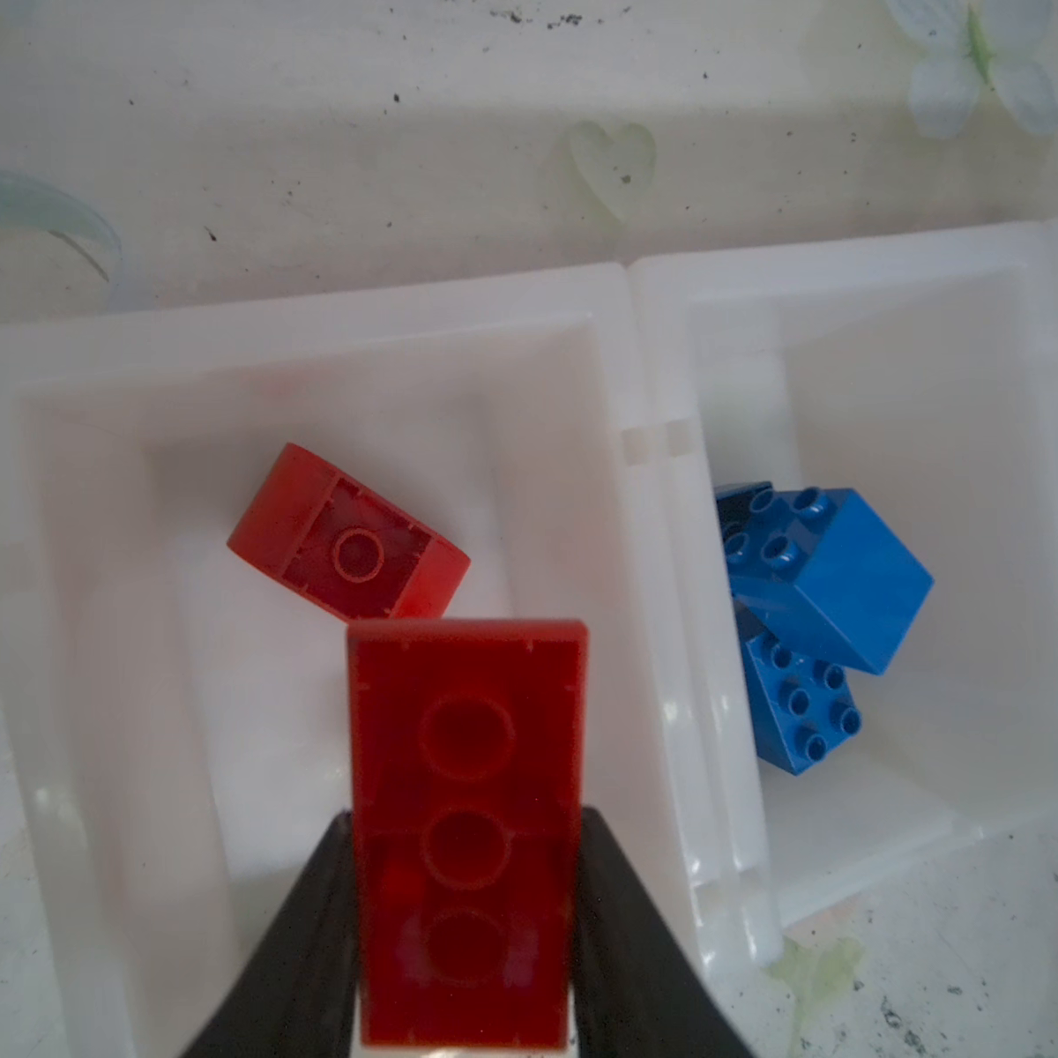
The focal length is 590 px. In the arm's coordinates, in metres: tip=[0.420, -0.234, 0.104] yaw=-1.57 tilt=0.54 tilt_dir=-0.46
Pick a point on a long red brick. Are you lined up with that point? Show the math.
Long red brick: at (465, 698)
Where the gripper would land: (471, 848)
Offset right in the picture ≈ -0.006 m
Offset up in the picture ≈ 0.028 m
Picture right, in the arm's axes = (cos(yaw), sin(yaw)) = (cos(-1.57), sin(-1.57)) = (0.001, -1.000)
Picture up, in the arm's axes = (-sin(yaw), cos(yaw)) = (1.000, 0.001)
Move = offset right · picture right + offset up · picture up = -0.006 · (0.001, -1.000) + 0.028 · (1.000, 0.001) = (0.028, 0.006) m
New position = tip + move = (0.420, -0.234) + (0.028, 0.006) = (0.448, -0.228) m
Length of the move = √(0.028² + 0.006²) = 0.029 m
Lined up (within 0.02 m)? 0.029 ≥ 0.02, so no
